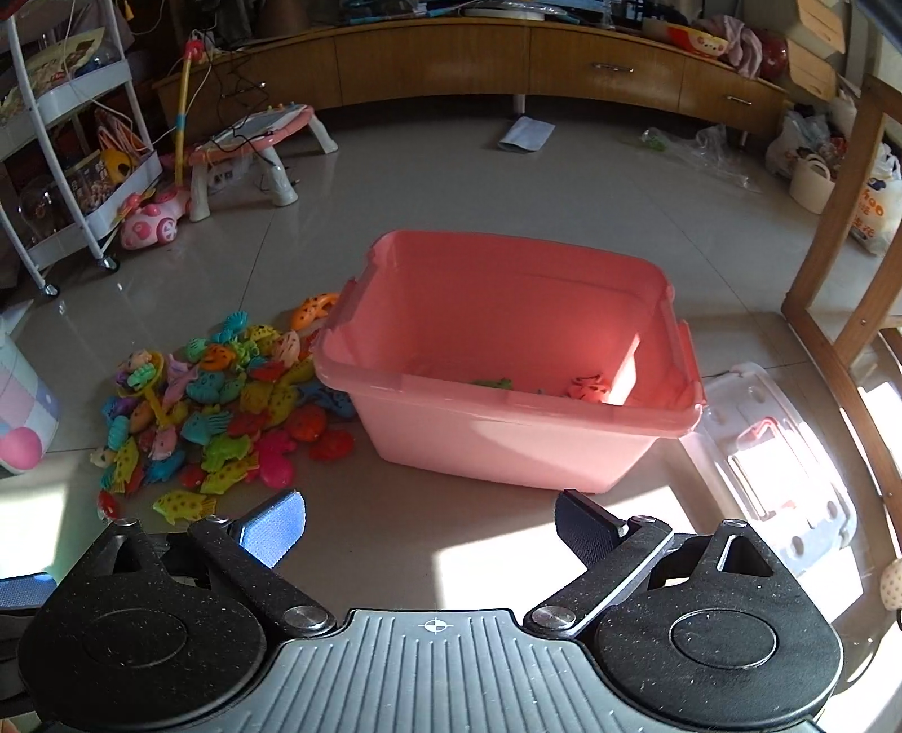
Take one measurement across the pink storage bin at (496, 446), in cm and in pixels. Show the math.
True size ~ 22.4 cm
Opposite edges: (492, 481), (530, 238)
Size in the image = sqrt((530 - 492)**2 + (481 - 238)**2) = 246 px
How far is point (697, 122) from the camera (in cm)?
100.4
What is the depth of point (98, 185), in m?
0.605
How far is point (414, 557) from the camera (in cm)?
35.0
